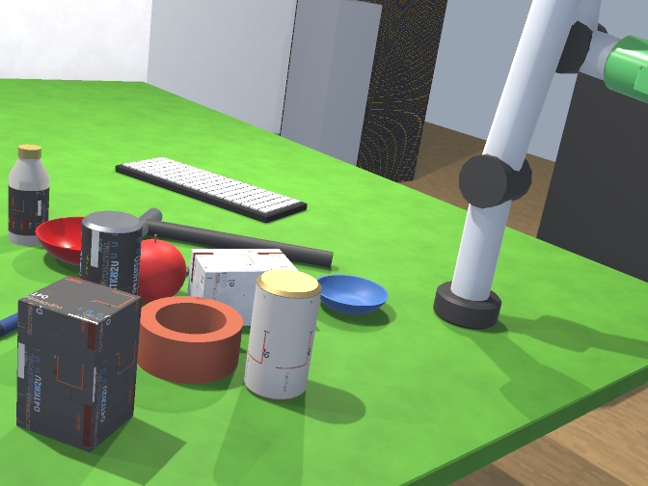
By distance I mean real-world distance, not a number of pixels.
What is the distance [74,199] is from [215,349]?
0.61 metres

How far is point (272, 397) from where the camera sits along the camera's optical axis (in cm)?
77.7

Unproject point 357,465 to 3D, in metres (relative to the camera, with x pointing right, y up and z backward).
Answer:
(0.030, -0.203, -0.700)

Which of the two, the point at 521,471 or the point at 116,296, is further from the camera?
the point at 521,471

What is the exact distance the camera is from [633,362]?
3.277ft

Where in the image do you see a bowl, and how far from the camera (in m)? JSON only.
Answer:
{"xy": [351, 294], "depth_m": 1.059}

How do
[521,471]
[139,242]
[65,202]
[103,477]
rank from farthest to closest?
[521,471] > [65,202] > [139,242] > [103,477]

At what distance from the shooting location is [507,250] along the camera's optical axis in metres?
1.37

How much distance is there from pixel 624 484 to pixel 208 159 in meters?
1.23

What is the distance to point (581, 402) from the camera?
888 mm

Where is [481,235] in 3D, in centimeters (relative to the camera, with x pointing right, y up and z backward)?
(20.5, 0.9, -99.6)

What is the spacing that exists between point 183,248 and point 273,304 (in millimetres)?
436

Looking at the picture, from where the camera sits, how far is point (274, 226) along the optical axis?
130.6 centimetres

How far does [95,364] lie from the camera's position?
63.3 centimetres

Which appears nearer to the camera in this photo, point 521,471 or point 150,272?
point 150,272

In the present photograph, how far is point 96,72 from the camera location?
7.790 feet

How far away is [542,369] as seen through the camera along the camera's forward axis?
939mm

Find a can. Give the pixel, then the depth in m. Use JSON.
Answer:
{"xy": [111, 250], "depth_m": 0.841}

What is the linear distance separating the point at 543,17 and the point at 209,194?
27.13 inches

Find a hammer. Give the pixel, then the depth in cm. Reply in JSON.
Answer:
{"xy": [229, 239], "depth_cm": 115.3}
